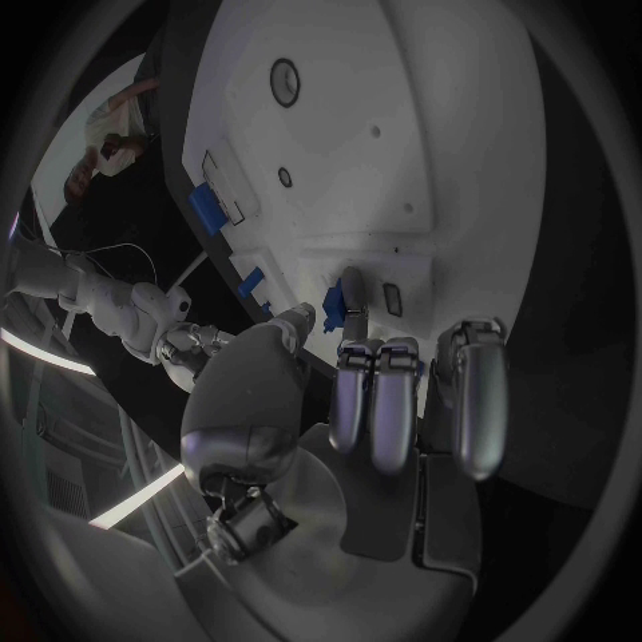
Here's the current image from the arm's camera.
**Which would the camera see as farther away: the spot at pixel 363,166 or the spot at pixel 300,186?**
spot at pixel 300,186

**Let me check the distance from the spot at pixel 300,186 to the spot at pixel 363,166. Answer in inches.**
1.9

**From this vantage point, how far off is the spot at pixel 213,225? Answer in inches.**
8.4

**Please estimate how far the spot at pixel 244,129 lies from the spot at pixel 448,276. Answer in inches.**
6.3

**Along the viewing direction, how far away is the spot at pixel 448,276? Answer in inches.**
3.4

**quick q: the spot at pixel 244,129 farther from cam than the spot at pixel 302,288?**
No

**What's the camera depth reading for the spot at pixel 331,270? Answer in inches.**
5.6

